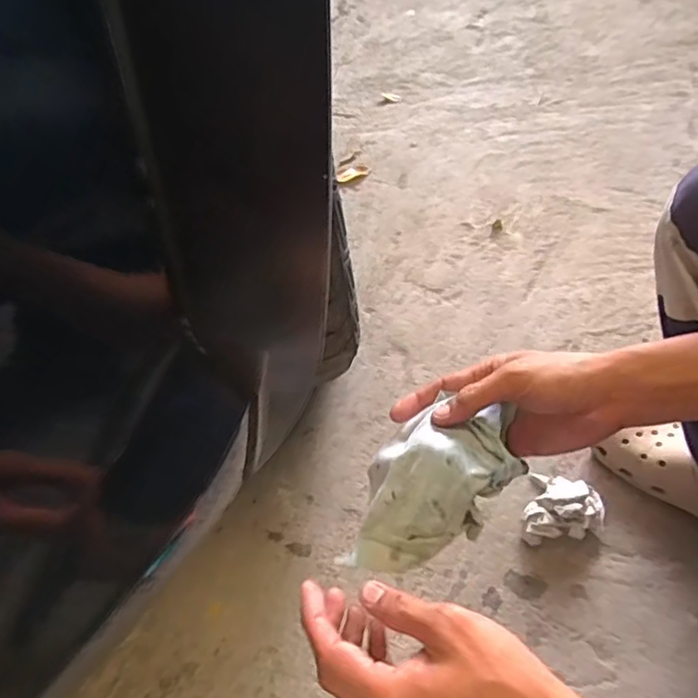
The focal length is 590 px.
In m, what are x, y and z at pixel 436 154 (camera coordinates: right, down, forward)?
(0.188, -0.419, 1.275)

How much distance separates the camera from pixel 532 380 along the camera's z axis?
0.414 m

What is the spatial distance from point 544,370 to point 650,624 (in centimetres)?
44.6

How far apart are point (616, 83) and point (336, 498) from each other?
3.939 ft

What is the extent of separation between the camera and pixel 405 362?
3.077 feet

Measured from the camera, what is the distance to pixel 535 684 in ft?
1.044

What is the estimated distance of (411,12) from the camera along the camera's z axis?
5.514ft

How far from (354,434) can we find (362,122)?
813 mm

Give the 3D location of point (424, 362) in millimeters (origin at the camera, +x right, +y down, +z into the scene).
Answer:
(118, 22, 931)

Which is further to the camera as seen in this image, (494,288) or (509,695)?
(494,288)

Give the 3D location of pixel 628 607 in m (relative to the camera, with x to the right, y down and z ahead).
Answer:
(0.324, 0.300, 0.686)

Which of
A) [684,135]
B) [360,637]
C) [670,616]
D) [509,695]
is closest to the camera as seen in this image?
[509,695]

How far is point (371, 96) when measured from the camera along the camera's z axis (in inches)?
56.30

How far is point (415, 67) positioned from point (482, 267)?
724mm

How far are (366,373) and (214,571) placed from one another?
1.186 feet

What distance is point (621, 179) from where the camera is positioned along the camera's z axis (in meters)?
1.168

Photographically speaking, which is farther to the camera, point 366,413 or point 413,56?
point 413,56

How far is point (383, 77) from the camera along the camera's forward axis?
147.8 cm

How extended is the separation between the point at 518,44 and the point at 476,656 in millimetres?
1590

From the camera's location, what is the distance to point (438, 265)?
1064 mm

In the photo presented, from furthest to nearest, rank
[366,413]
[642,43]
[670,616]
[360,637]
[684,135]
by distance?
1. [642,43]
2. [684,135]
3. [366,413]
4. [670,616]
5. [360,637]

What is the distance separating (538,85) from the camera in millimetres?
1418
